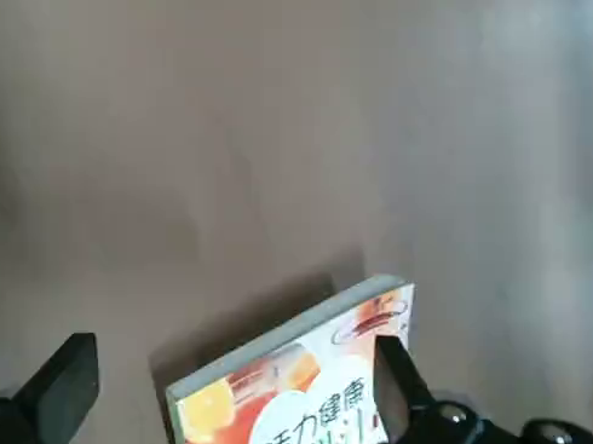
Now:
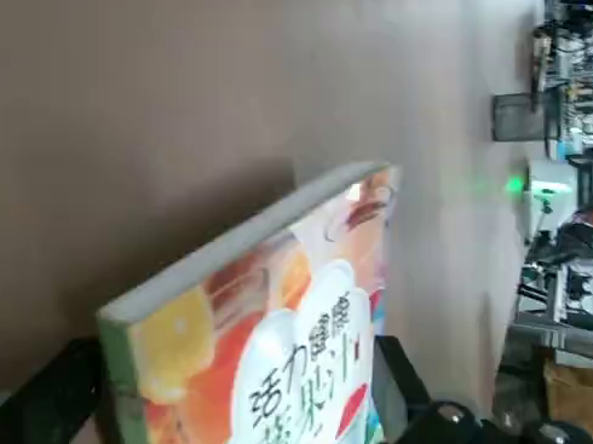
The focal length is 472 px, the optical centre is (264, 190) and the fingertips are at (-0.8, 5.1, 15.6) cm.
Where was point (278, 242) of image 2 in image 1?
[287, 349]
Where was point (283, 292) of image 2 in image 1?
[293, 380]
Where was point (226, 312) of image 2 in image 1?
[243, 394]
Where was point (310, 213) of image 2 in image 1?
[316, 328]
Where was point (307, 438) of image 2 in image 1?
out of view
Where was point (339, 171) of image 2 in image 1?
[357, 288]
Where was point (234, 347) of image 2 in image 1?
[250, 414]
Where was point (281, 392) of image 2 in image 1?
out of view
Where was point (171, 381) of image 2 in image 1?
[203, 431]
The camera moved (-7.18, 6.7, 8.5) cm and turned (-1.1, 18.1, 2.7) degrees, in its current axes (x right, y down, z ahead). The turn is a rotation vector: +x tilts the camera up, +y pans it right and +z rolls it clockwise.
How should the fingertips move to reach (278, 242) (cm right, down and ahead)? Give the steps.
Same point in image 1: (287, 349)
Lens distortion: small
Without the rotation = (287, 349) rotated by (1.1, -18.1, -2.7) degrees = (143, 346)
Parallax in x = 143 - 278 = -135 px
Pixels from centre = 143 - 264 = -121 px
Depth = (focal length · move right - pixels from centre · move ahead) / parallax = (472 · (-7.18) - (-121) · 8.5) / (-135) = (-3388.96 - (-1028.5)) / (-135) = -2360.46 / (-135) = 17.5 cm
Right of the camera = (x - centre x) · depth / focal length = (278 - 264) · 17.5 / 472 = 0.5 cm
Down from the camera = (y - centre y) · depth / focal length = (242 - 190) · 17.5 / 472 = 1.9 cm
From the fingertips = (right, down, depth) - fingertips = (0.5, 1.9, 17.5) - (-0.8, 5.1, 15.6) = (1.3, -3.2, 1.9) cm
If I closed now, would that point be between the fingertips? no
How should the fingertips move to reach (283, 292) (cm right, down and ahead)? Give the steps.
Same point in image 1: (293, 380)
Lens distortion: small
Without the rotation = (293, 380) rotated by (1.1, -18.1, -2.7) degrees = (151, 377)
Parallax in x = 151 - 283 = -132 px
Pixels from centre = 151 - 264 = -113 px
Depth = (focal length · move right - pixels from centre · move ahead) / parallax = (472 · (-7.18) - (-113) · 8.5) / (-132) = (-3388.96 - (-960.5)) / (-132) = -2428.46 / (-132) = 18.4 cm
Right of the camera = (x - centre x) · depth / focal length = (283 - 264) · 18.4 / 472 = 0.7 cm
Down from the camera = (y - centre y) · depth / focal length = (292 - 190) · 18.4 / 472 = 4.0 cm
From the fingertips = (right, down, depth) - fingertips = (0.7, 4.0, 18.4) - (-0.8, 5.1, 15.6) = (1.5, -1.1, 2.8) cm
If I closed now, would that point be between the fingertips? no
